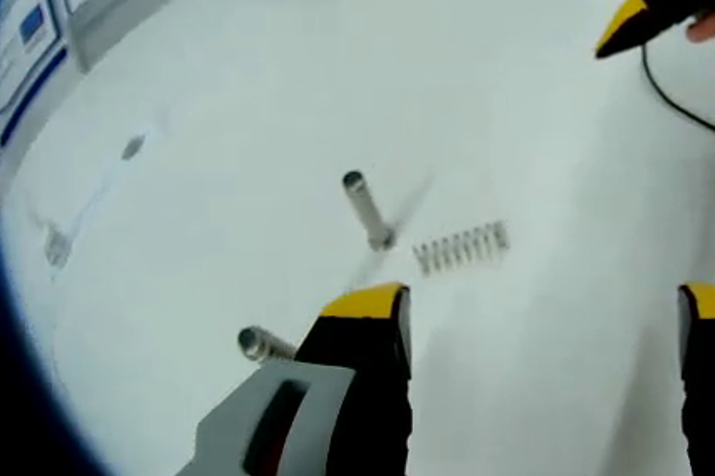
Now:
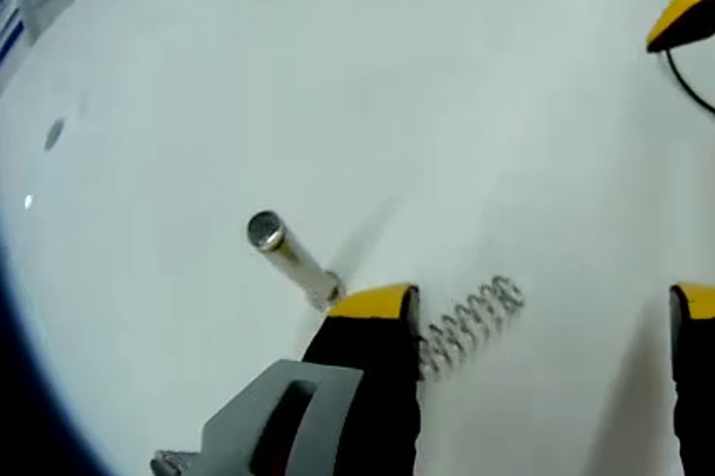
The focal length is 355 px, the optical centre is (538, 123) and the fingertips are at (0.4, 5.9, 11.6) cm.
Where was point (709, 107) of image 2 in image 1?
[681, 110]
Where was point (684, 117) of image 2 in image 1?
[659, 120]
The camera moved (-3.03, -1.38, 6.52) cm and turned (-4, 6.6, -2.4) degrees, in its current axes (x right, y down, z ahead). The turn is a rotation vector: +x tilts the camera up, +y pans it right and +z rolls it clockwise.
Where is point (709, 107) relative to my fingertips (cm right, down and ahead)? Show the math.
Match in image 1: (681, 110)
Lens distortion: noticeable, but triangulation still works here
Corrected for the turn = (681, 110) rotated by (4, -6.6, 2.4) degrees = (637, 91)
Shift in x = 637 - 709 = -72 px
Pixels from centre = 637 - 538 = 99 px
Depth = (focal length · move right - pixels from centre · move ahead) / shift = (355 · (-3.03) - 99 · 6.52) / (-72) = (-1075.65 - 645.48) / (-72) = -1721.13 / (-72) = 23.9 cm
Right of the camera ≈ 12.5 cm
Down from the camera ≈ -1.2 cm
From the fingertips = (right, down, depth) - fingertips = (12.5, -1.2, 23.9) - (0.4, 5.9, 11.6) = (12.1, -7.1, 12.3) cm
If I closed now, would that point be between the fingertips? no
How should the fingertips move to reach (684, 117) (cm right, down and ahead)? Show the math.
Match in image 1: (659, 120)
Lens distortion: small
Corrected for the turn = (659, 120) rotated by (4, -6.6, 2.4) degrees = (616, 100)
Shift in x = 616 - 684 = -68 px
Pixels from centre = 616 - 538 = 78 px
Depth = (focal length · move right - pixels from centre · move ahead) / shift = (355 · (-3.03) - 78 · 6.52) / (-68) = (-1075.65 - 508.56) / (-68) = -1584.21 / (-68) = 23.3 cm
Right of the camera ≈ 10.2 cm
Down from the camera ≈ -0.4 cm
From the fingertips = (right, down, depth) - fingertips = (10.2, -0.4, 23.3) - (0.4, 5.9, 11.6) = (9.8, -6.3, 11.7) cm
If I closed now, would that point be between the fingertips? no
